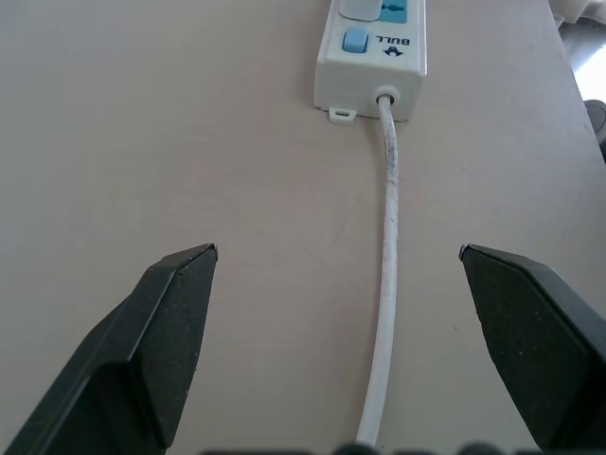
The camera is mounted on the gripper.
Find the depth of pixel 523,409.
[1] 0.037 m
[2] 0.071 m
[2]
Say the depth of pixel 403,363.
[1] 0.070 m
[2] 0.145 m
[2]
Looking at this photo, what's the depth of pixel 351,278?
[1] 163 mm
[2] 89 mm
[1]
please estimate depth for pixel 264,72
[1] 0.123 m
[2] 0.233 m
[2]
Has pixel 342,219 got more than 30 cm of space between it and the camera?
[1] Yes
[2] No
[2]
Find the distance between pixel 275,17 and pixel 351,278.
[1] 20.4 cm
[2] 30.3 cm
[1]
